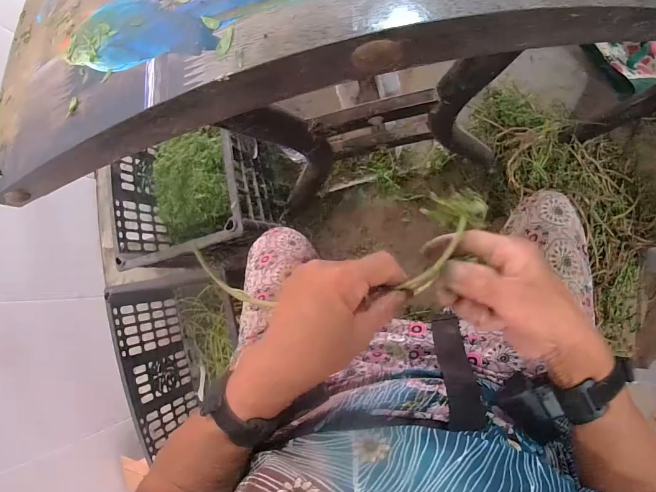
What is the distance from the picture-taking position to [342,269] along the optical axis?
240 mm

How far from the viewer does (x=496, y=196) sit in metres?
0.855

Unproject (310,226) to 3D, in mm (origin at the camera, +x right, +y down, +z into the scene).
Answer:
(-43, -49, 953)

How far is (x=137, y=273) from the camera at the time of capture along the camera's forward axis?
3.676ft

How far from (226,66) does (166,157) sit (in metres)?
0.826

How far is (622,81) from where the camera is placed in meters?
0.846

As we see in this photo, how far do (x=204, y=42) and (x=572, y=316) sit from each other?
0.290 meters

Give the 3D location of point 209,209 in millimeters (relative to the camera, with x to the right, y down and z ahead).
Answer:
(-270, -80, 843)

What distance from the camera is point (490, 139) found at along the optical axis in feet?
2.870

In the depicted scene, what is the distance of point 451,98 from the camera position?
1.471 ft

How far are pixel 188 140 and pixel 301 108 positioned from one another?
0.314 m

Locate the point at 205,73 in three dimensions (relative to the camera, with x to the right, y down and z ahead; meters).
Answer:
(-0.072, -0.098, 0.196)

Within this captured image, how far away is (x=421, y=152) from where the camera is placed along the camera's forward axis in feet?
2.986

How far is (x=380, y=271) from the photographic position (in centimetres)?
24.5

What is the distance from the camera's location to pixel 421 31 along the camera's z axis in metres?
0.180

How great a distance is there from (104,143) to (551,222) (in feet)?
1.533

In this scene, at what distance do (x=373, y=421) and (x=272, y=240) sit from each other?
1.101ft
